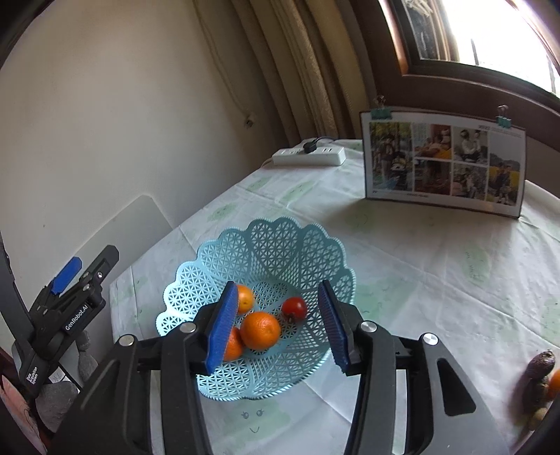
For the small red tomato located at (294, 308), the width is 2.7 cm.
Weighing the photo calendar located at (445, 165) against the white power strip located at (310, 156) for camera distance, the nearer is the photo calendar.
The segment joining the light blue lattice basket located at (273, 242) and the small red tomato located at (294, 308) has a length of 10.0 cm.
